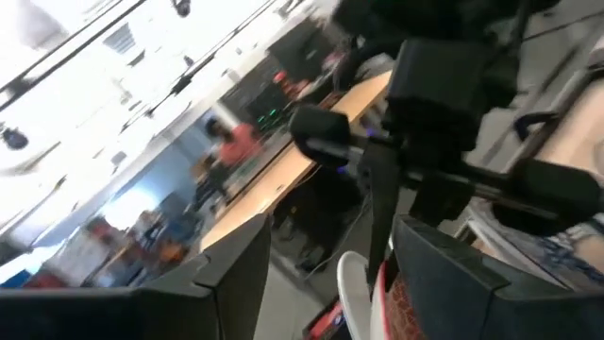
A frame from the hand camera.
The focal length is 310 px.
Prompt: the depth at pixel (484,186)?
Response: approx. 0.19 metres

Prompt: Estimate the distance from the camera to pixel (311,199).
Response: approx. 2.50 metres

Prompt: What's the distance to pixel (273,309) from the camera position?
Response: approx. 2.47 metres

Prompt: Tell me the distance from the viewpoint to pixel (259,192).
Response: approx. 2.17 metres

Prompt: Which sits in front relative to the camera, pixel (302,229) or pixel (220,186)?
Response: pixel (302,229)

Prompt: I need to know if pixel (308,56) is closer than 6.4 metres to the camera. Answer yes or no.
Response: yes

Prompt: What distance separates pixel (302,229) from pixel (259,192)?
Response: approx. 0.48 metres

Prompt: Length of the straight line joining pixel (273,309) and pixel (484,186)?
Response: approx. 2.55 metres

